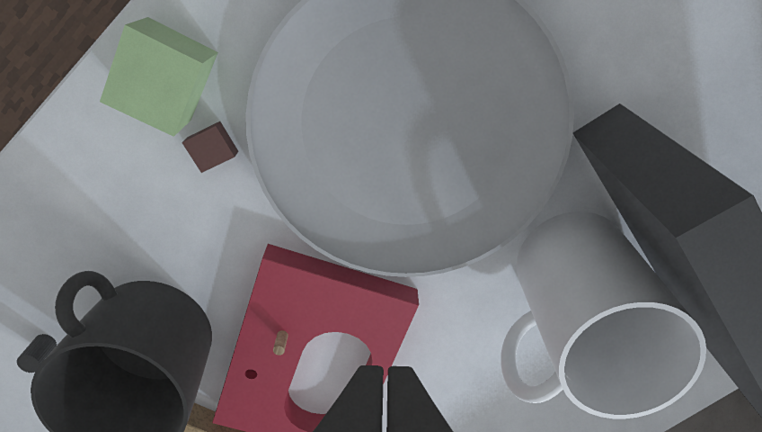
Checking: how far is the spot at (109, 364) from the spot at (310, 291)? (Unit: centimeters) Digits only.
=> 17.3
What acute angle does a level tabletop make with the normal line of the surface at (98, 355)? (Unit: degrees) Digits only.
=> 5
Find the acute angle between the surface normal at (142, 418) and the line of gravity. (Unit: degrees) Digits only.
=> 86
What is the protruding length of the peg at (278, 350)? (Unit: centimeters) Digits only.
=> 1.8
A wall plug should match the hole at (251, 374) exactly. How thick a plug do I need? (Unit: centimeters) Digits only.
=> 0.9
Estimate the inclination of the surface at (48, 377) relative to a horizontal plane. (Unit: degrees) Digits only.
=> 88
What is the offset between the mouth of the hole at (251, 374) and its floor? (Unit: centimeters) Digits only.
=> 0.9
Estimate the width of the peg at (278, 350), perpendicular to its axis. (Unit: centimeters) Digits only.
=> 0.8
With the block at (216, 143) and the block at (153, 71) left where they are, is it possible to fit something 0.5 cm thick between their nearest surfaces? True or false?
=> true
